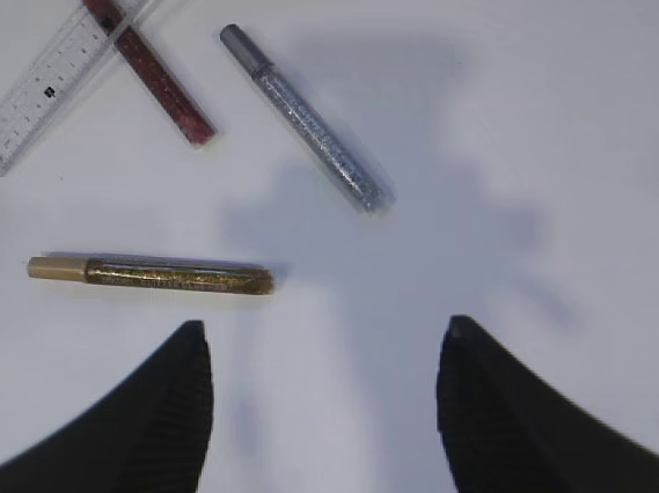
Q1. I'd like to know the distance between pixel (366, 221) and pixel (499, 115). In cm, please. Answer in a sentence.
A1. Pixel (366, 221) and pixel (499, 115) sit about 9.0 centimetres from each other.

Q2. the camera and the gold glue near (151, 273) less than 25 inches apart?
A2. Yes

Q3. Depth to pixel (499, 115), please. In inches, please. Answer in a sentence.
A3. Seen from the camera, pixel (499, 115) lies at a depth of 11.8 inches.

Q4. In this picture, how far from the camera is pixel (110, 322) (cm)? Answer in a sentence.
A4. The z-distance from the camera to pixel (110, 322) is 30.9 centimetres.

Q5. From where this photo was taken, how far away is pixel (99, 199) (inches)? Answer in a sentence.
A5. In camera coordinates, pixel (99, 199) has a depth of 12.4 inches.

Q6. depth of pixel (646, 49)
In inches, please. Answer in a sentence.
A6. Measured from the camera, pixel (646, 49) is 11.6 inches away.

